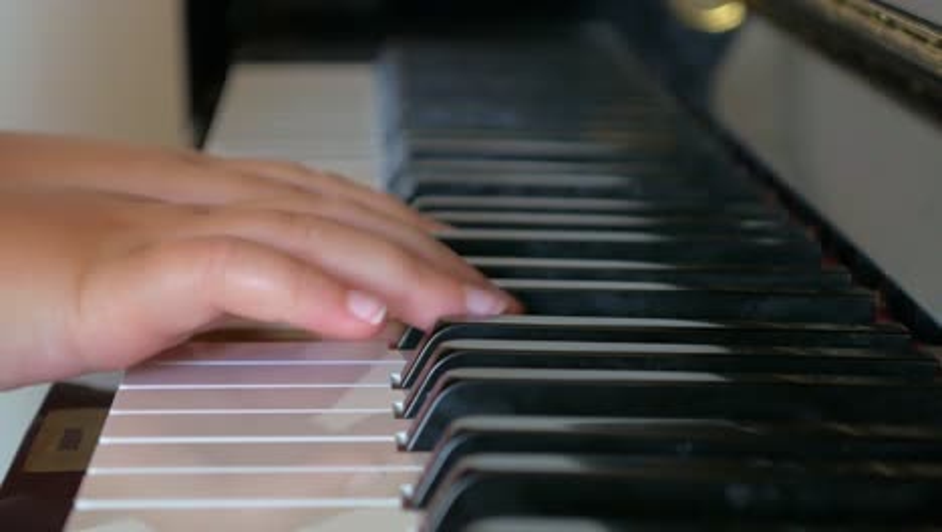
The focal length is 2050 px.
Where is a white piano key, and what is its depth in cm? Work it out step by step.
Location: (248, 484)
Edges: (83, 492), (413, 480)
Size in the image = √((413 − 83)² + (492 − 480)²) = 330 px
Physical size ≈ 5.1 cm
Depth = focal length × physical size / size in the image = 2050 × 5.1 / 330 = 31.7 cm
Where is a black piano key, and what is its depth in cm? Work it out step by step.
Location: (659, 361)
Edges: (393, 377), (936, 361)
Size in the image = √((936 − 393)² + (377 − 361)²) = 543 px
Physical size ≈ 9.2 cm
Depth = focal length × physical size / size in the image = 2050 × 9.2 / 543 = 34.7 cm
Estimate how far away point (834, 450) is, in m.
0.314
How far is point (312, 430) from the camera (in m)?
0.336
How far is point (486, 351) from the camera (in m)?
0.345
